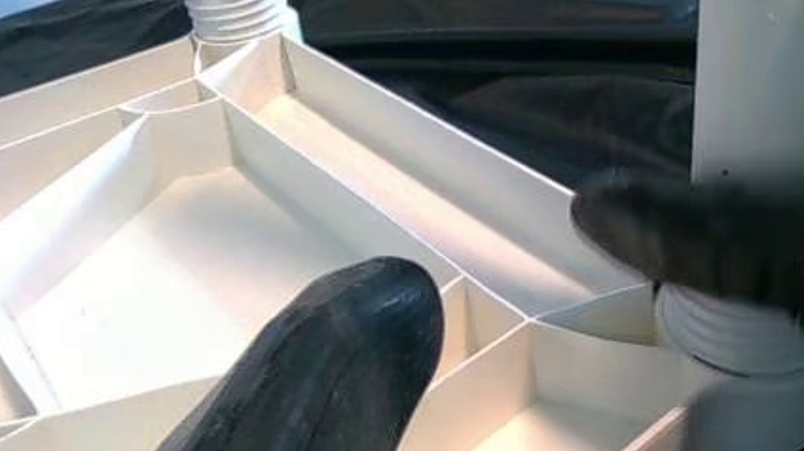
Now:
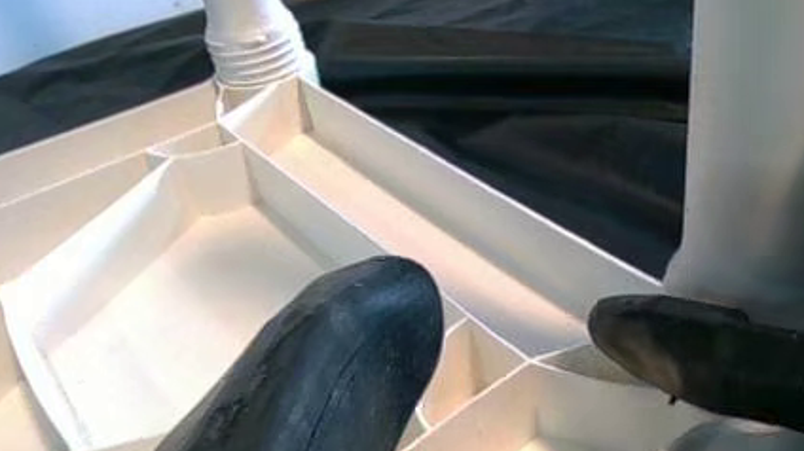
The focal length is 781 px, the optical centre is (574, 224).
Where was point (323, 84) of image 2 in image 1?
[308, 42]
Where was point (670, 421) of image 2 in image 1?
[675, 382]
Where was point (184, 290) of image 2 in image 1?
[162, 251]
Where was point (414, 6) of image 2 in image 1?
out of view
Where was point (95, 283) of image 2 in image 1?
[67, 242]
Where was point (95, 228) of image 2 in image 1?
[67, 185]
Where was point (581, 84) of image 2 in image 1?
[576, 44]
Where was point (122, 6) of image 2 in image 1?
out of view
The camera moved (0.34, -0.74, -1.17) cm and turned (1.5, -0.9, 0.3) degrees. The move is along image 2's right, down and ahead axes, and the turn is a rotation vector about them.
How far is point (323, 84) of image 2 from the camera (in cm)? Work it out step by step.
Match in image 1: (308, 42)
Lens distortion: small
Without the rotation = (308, 42) rotated by (-1.5, 0.9, -0.3) degrees = (322, 66)
Shift in y = 66 - 84 = -18 px
Pixels from centre = 66 - 224 = -158 px
Depth = (focal length × move down - pixels from centre × move ahead) / shift = (781 × (-0.74) - (-158) × (-1.17)) / (-18) = (-577.94 - 184.86) / (-18) = -762.8 / (-18) = 42.4 cm
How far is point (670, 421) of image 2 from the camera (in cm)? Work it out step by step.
Match in image 1: (675, 382)
Lens distortion: small
Without the rotation = (675, 382) rotated by (-1.5, 0.9, -0.3) degrees = (689, 403)
Shift in x = 689 - 670 = 19 px
Pixels from centre = 689 - 574 = 115 px
Depth = (focal length × move right - pixels from centre × move ahead) / shift = (781 × 0.34 - 115 × (-1.17)) / 19 = (265.54 - (-134.55)) / 19 = 400.09 / 19 = 21.1 cm
